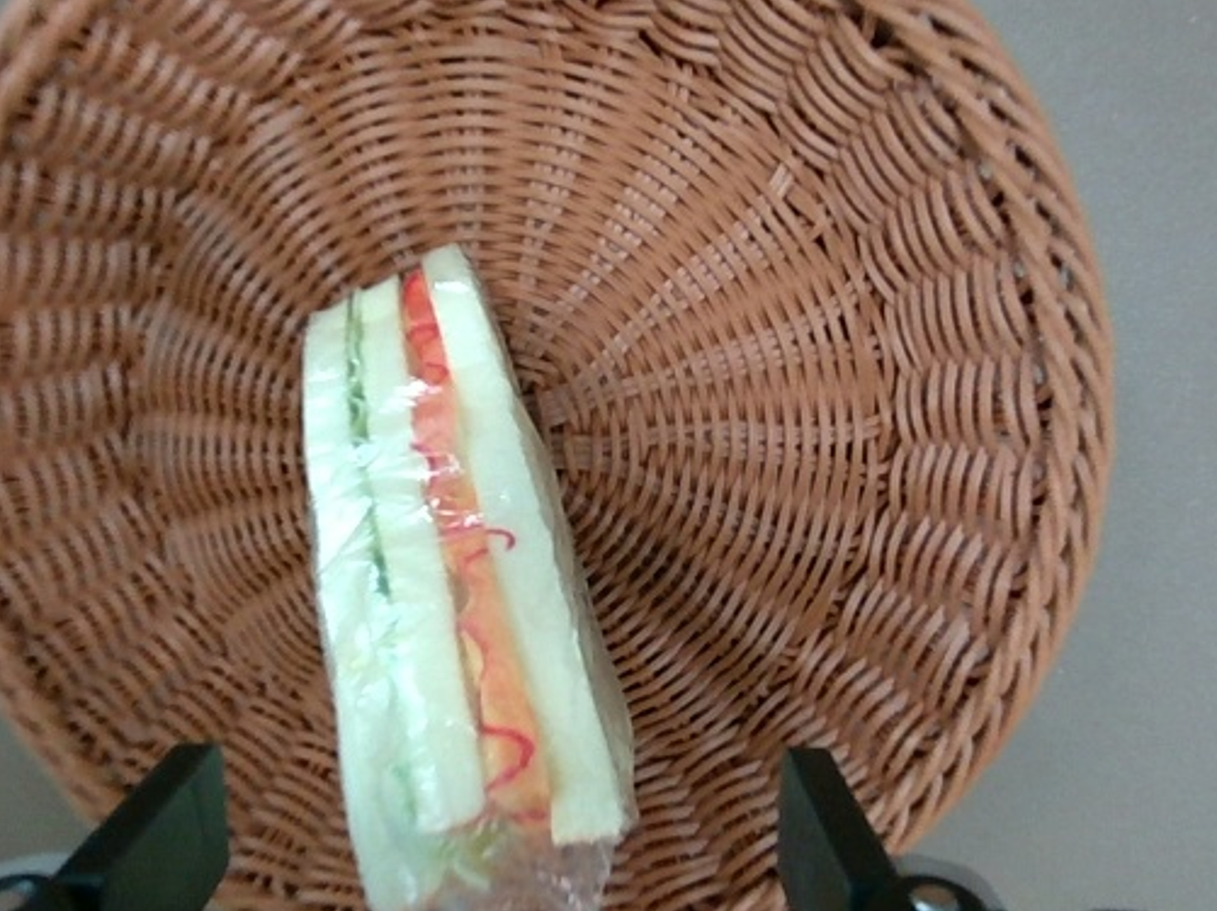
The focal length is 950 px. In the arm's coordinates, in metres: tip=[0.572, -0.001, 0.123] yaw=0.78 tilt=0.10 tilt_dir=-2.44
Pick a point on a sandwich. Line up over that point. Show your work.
Sandwich: at (450, 630)
Where the gripper would land: (518, 737)
Offset right in the image ≈ -0.014 m
Offset up in the image ≈ 0.015 m
Image right, in the arm's axes = (cos(yaw), sin(yaw)) = (cos(0.78), sin(0.78)) = (0.711, 0.703)
Image up, in the arm's axes = (-sin(yaw), cos(yaw)) = (-0.703, 0.711)
Move = offset right × image right + offset up × image up = -0.014 × (0.711, 0.703) + 0.015 × (-0.703, 0.711) = (-0.020, 0.001) m
Target = tip + move = (0.572, -0.001) + (-0.020, 0.001) = (0.552, 0.000) m
Length of the move = √((-0.020)² + 0.001²) = 0.02002 m
Lined up already (within 0.02 m)? 0.02002 ≥ 0.02, so no
